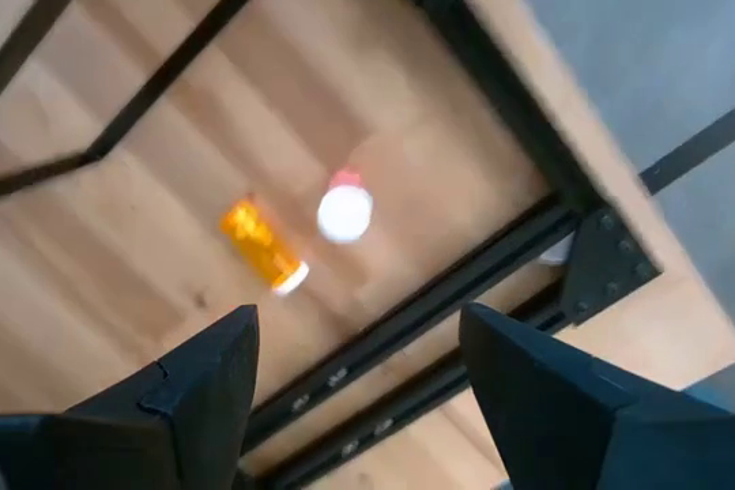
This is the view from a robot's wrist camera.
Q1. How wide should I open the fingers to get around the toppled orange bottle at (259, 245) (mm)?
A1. 30 mm

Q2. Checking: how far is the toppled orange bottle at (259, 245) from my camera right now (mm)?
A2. 286 mm

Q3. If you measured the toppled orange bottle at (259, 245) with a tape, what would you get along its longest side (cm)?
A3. 6.7 cm

